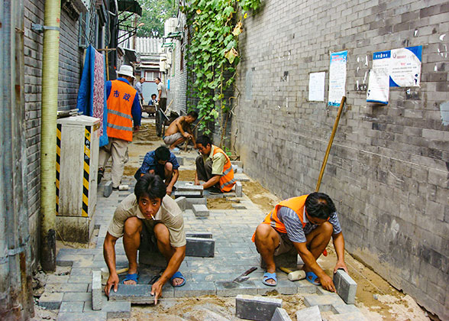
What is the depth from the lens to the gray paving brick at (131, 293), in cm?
397.9
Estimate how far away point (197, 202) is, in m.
7.32
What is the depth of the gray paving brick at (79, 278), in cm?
436.7
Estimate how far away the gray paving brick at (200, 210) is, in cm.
689.5
